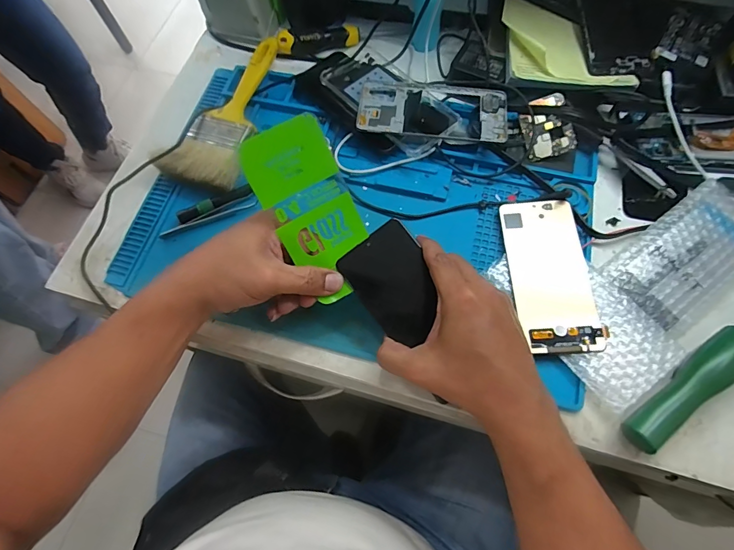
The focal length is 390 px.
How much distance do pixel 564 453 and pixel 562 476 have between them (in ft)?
0.050

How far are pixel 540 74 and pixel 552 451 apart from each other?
39.0 cm

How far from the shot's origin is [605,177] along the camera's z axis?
1.446 ft

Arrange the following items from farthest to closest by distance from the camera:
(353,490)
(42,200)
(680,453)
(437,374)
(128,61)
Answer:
(128,61) > (42,200) > (353,490) > (680,453) > (437,374)

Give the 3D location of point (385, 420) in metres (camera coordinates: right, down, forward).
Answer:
(0.050, 0.396, 1.058)

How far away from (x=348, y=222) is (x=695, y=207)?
354mm

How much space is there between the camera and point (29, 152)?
1.154m

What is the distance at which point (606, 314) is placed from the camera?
358 mm

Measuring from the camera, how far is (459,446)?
0.504 m

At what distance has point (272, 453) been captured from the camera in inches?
19.36

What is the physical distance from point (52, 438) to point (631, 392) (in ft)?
1.499

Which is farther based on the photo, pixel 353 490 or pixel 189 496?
pixel 353 490

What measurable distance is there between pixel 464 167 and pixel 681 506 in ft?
2.629

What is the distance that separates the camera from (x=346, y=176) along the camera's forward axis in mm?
430

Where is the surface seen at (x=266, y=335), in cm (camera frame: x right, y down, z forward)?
(-9.9, 5.9, 38.0)

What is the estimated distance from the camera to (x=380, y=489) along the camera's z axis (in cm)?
49.9

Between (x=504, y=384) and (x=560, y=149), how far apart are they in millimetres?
284

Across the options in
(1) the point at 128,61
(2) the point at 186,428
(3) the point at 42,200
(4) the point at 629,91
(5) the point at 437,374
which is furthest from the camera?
(1) the point at 128,61

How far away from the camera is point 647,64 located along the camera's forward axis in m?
0.438

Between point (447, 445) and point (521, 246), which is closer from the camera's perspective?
point (521, 246)

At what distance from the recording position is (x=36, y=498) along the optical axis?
28.5 cm

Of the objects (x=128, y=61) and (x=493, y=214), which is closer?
(x=493, y=214)

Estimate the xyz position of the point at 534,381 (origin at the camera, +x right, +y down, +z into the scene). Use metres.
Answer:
(0.126, 0.080, 0.292)
